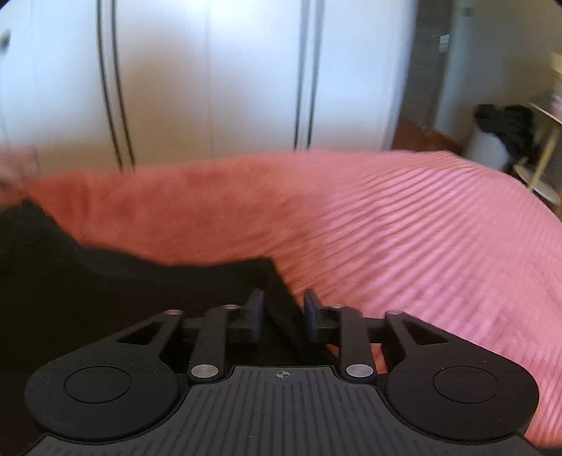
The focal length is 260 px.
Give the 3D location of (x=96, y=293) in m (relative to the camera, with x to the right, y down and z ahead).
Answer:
(-0.135, 0.040, 0.146)

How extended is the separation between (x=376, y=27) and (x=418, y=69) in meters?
1.780

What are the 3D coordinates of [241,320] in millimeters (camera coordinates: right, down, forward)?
(-18, 32, 95)

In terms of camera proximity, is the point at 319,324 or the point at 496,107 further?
the point at 496,107

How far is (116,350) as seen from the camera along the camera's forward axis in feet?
0.190

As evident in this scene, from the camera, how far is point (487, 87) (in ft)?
4.721

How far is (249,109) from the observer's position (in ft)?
3.643

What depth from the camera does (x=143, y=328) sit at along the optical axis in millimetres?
75

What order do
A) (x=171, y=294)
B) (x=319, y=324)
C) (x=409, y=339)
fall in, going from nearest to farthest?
(x=409, y=339), (x=319, y=324), (x=171, y=294)

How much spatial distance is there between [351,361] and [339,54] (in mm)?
1325

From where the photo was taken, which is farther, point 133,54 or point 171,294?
point 133,54

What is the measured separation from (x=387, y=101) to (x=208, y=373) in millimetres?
1490

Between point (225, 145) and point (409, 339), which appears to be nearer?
point (409, 339)

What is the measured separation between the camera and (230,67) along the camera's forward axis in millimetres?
951

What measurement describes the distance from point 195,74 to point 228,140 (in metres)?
0.370

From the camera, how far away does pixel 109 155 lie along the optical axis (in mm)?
1021

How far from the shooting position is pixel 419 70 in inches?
85.26

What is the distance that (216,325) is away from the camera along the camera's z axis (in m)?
0.082

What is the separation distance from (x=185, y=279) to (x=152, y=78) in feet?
3.714

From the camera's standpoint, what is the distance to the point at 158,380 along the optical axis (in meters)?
0.050

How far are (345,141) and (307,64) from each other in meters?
0.471

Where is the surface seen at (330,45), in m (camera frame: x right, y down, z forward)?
(0.197, -0.891, 0.971)

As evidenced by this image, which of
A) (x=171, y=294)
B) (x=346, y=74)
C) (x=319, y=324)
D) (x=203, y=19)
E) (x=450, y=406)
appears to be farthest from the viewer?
(x=346, y=74)
